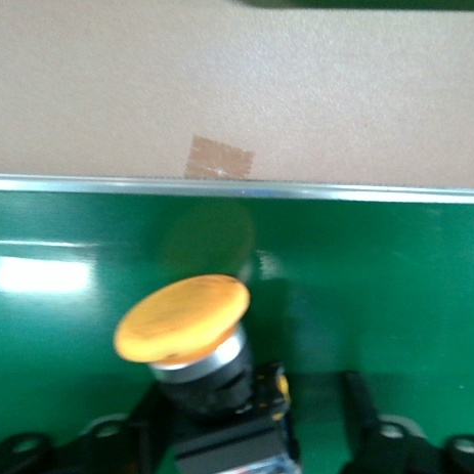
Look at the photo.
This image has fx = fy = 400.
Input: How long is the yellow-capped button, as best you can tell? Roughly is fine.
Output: 42 mm
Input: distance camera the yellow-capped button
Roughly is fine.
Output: 118 mm
